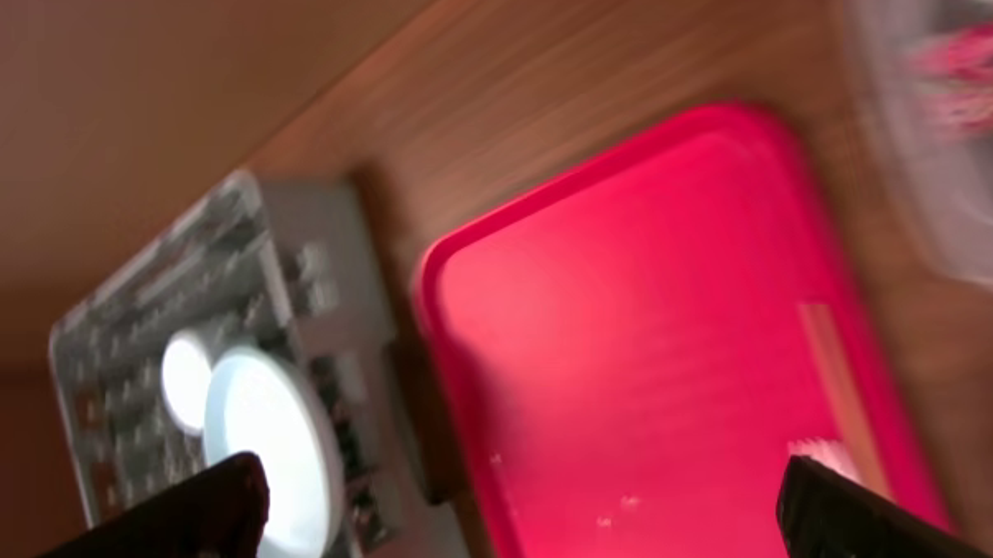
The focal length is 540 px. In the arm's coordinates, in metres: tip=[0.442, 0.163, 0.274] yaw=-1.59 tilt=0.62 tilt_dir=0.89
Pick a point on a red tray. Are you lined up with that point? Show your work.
Red tray: at (610, 300)
Spot straight below the gripper: (741, 314)
Offset right in the image ~ -0.088 m
Offset up in the image ~ 0.003 m
Image right, in the arm's axes = (cos(yaw), sin(yaw)) = (cos(-1.59), sin(-1.59)) = (-0.019, -1.000)
Image up, in the arm's axes = (-sin(yaw), cos(yaw)) = (1.000, -0.019)
Move = offset right * image right + offset up * image up = -0.088 * (-0.019, -1.000) + 0.003 * (1.000, -0.019) = (0.005, 0.088) m
Goal = tip + move = (0.442, 0.163) + (0.005, 0.088) = (0.447, 0.251) m
Distance to move = sqrt(0.005**2 + 0.088**2) = 0.088 m
Lined up (within 0.02 m)? 0.088 >= 0.02, so no
